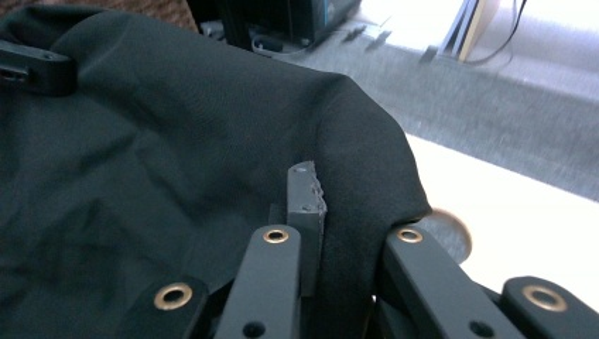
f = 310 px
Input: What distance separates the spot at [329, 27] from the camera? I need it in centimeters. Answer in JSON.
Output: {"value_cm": 153.1}
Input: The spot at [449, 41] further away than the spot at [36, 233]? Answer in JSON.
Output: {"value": true}
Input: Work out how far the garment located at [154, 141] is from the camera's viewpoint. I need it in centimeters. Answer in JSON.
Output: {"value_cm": 17.3}
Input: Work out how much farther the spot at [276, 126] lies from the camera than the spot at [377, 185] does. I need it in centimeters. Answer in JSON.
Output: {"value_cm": 4.9}
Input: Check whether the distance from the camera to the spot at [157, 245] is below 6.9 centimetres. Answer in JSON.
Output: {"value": false}
